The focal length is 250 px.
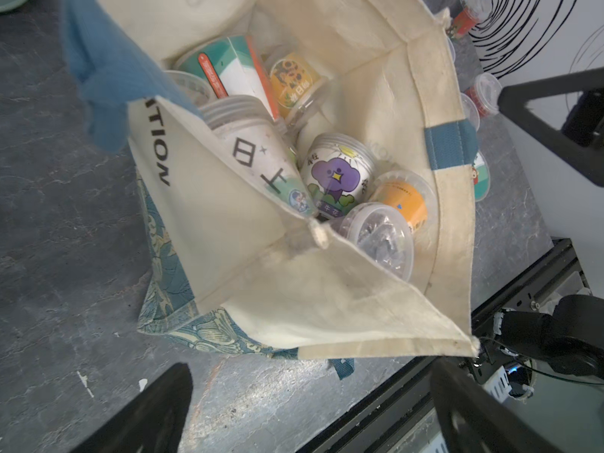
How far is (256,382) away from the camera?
27.6cm

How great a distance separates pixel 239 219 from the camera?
120 mm

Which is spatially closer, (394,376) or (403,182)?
(403,182)

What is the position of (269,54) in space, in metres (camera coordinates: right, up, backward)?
(-0.034, 0.172, -0.273)

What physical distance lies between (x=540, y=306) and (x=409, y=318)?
1.680ft

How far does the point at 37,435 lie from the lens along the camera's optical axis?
0.696 ft

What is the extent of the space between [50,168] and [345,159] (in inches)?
11.20

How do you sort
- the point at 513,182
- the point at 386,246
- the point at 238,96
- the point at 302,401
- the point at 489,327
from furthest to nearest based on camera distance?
the point at 513,182, the point at 489,327, the point at 302,401, the point at 386,246, the point at 238,96

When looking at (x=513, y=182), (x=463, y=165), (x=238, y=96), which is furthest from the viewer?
(x=513, y=182)

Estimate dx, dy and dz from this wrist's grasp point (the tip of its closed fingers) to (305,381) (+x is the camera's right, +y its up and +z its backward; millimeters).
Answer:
(2, -118, -200)

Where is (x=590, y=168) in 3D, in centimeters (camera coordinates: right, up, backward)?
(18.3, 3.4, -15.5)

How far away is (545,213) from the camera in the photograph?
0.550m

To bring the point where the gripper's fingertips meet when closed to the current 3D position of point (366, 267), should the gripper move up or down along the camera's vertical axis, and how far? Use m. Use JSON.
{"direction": "up", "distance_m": 0.035}

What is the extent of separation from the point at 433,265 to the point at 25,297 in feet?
1.195

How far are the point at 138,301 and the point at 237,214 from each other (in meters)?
0.201

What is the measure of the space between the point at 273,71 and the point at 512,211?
1.677 ft

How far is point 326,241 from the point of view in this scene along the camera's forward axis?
0.093 metres

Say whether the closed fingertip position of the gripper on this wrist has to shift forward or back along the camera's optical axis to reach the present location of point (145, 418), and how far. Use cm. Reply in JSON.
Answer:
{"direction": "back", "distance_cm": 2.4}

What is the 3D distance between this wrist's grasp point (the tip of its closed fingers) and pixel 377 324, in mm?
59

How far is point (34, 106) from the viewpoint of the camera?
0.254 metres

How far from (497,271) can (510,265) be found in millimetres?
40

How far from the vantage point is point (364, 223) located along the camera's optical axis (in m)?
0.181

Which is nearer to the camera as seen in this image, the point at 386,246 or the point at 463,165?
the point at 386,246

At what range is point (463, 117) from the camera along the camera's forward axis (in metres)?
0.199

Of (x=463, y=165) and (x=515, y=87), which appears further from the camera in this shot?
(x=463, y=165)

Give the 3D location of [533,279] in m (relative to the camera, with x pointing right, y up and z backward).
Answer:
(0.442, -0.094, -0.469)

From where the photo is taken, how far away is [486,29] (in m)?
0.562
